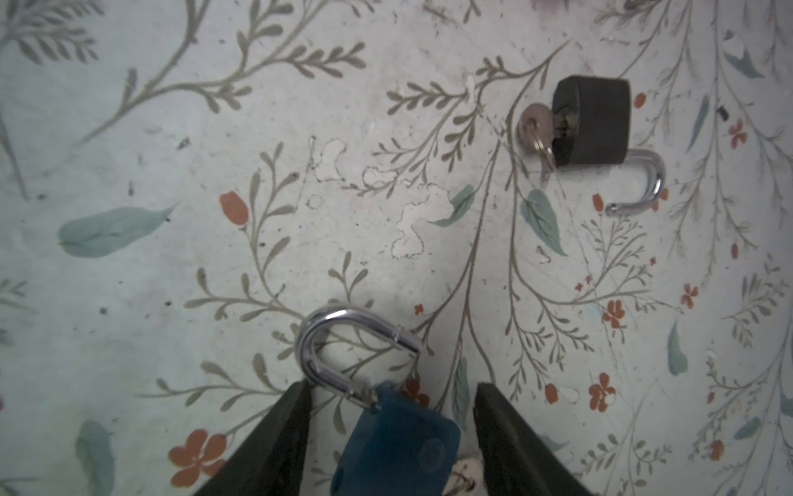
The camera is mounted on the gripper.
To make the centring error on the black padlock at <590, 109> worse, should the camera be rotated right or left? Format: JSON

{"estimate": "left"}

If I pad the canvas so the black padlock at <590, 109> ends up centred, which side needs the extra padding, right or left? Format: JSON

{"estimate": "right"}

